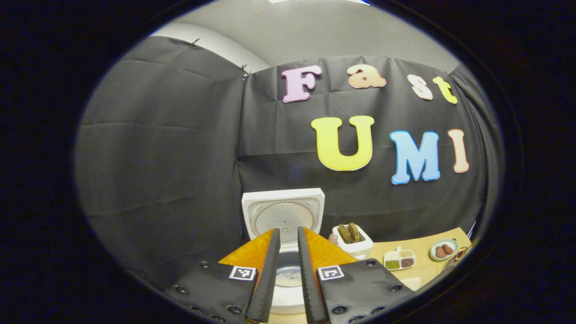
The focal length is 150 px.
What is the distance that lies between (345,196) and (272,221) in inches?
18.90

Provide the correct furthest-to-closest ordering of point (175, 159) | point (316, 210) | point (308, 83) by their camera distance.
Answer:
1. point (308, 83)
2. point (175, 159)
3. point (316, 210)

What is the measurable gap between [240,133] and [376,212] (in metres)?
1.12

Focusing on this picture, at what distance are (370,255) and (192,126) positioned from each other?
3.725 ft

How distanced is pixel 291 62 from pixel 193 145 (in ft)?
3.47

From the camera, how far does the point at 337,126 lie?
76.6 cm

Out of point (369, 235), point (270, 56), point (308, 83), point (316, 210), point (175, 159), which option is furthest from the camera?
point (270, 56)

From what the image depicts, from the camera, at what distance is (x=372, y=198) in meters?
0.69

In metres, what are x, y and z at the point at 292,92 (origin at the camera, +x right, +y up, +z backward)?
(0.021, 0.585, -0.912)

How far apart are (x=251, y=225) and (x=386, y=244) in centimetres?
75.3

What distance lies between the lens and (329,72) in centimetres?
80.6

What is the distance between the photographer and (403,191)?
60.8cm

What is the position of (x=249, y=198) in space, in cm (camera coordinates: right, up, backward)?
(-11.8, -11.4, -40.4)

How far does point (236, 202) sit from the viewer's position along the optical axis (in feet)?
3.11

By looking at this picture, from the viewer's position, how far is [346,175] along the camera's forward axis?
2.467ft

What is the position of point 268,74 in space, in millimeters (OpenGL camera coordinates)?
(-177, 889, -1007)

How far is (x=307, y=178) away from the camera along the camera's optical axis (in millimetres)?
833

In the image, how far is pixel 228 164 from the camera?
922 mm

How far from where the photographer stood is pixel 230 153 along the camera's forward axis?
94.7 centimetres

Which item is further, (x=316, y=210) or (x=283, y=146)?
(x=283, y=146)

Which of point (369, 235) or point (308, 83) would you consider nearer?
point (369, 235)

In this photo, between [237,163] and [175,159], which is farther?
[237,163]

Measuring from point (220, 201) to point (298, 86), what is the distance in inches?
41.21
